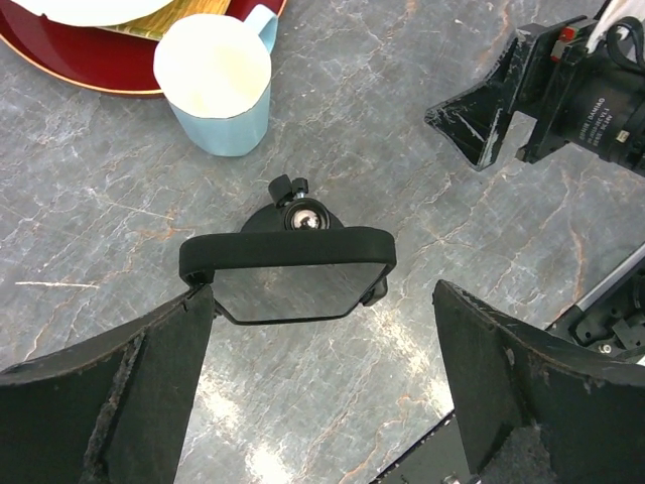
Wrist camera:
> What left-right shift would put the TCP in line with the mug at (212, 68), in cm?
Should be 8.2cm to the left.
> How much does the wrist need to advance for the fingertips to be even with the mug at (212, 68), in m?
Something like 0.197m.
